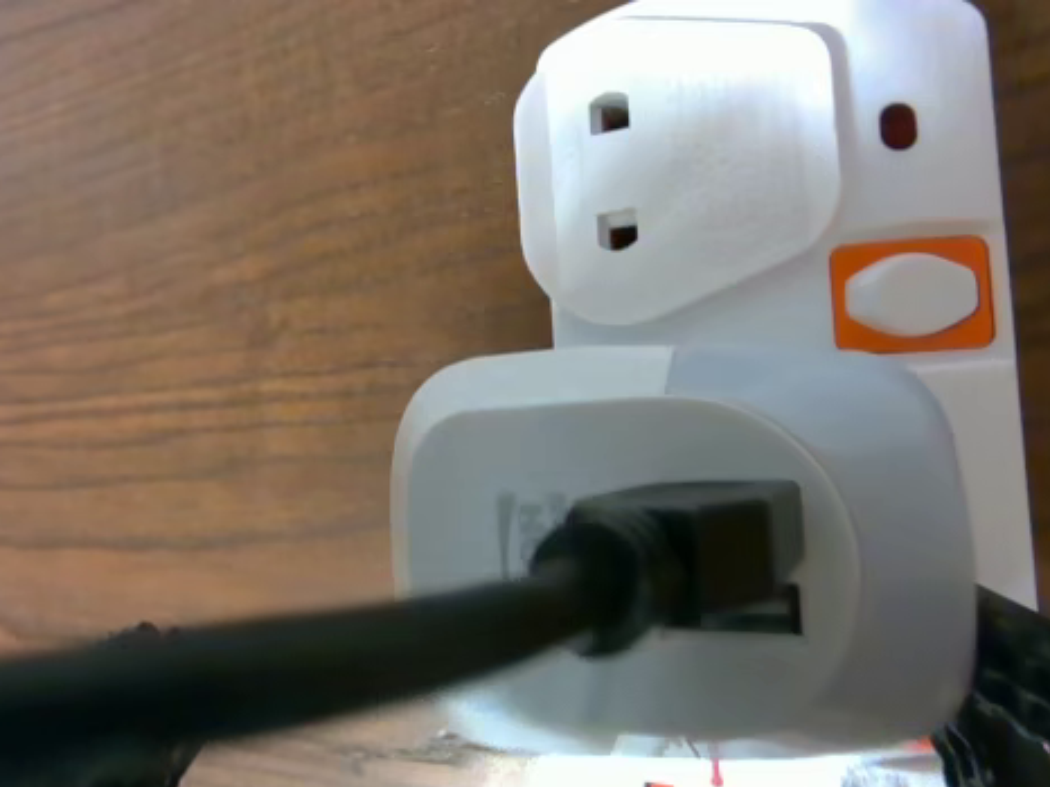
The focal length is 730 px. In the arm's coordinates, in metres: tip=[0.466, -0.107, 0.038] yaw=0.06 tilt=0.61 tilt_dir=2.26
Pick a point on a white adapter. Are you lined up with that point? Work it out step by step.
White adapter: pixel (537, 429)
Where the gripper would land if lowered straight down: (512, 670)
Gap right in the picture ~ 0.008 m
Gap up in the picture ~ 0.031 m
Picture right, in the arm's axes = (cos(yaw), sin(yaw)) = (cos(0.06), sin(0.06)) = (0.998, 0.060)
Picture up, in the arm's axes = (-sin(yaw), cos(yaw)) = (-0.060, 0.998)
Move = gap right * picture right + gap up * picture up = 0.008 * (0.998, 0.060) + 0.031 * (-0.060, 0.998) = (0.006, 0.031) m
Target = tip + move = (0.466, -0.107) + (0.006, 0.031) = (0.472, -0.076) m
Distance to move = sqrt(0.006**2 + 0.031**2) = 0.032 m
Lined up (within 0.02 m)? 0.032 >= 0.02, so no
